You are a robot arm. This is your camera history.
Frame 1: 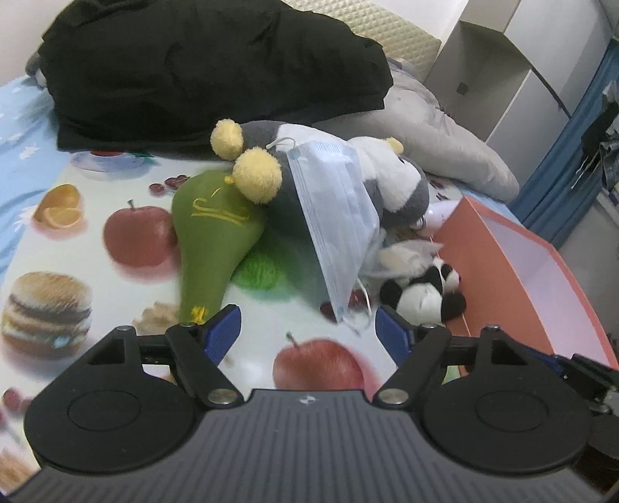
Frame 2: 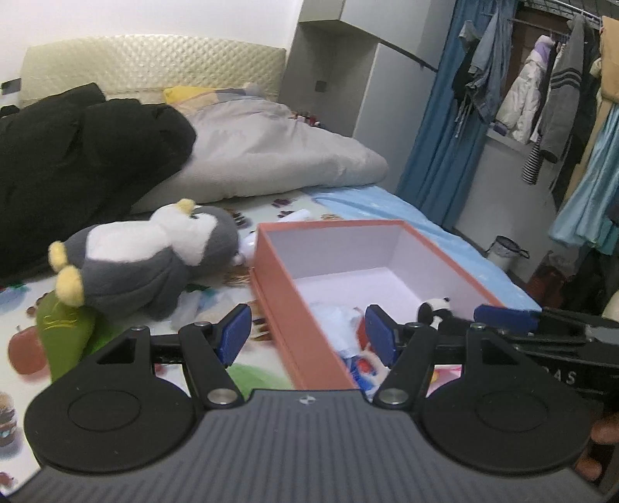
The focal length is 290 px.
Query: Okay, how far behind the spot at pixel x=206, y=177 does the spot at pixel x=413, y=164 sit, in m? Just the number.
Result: 1.775
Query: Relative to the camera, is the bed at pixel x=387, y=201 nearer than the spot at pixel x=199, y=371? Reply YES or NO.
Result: NO.
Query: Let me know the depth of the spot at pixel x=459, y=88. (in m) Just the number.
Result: 1.553
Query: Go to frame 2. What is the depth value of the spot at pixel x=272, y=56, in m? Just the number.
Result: 1.679
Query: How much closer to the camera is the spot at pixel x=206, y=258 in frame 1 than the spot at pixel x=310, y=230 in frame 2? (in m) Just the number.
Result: 0.250
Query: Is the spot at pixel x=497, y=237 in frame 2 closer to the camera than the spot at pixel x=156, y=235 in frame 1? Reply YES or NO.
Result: NO.
